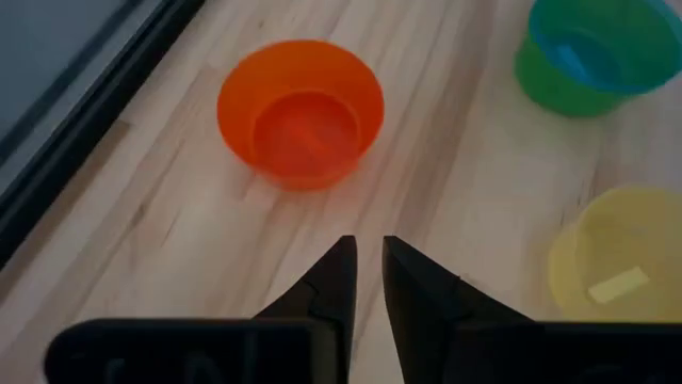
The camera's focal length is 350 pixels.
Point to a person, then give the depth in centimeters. No person in view.
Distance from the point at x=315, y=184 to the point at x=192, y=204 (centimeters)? 9.8 cm.
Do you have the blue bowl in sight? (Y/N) Y.
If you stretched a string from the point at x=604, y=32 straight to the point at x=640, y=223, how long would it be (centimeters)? 17.8 cm.
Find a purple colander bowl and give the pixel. Not in the image.
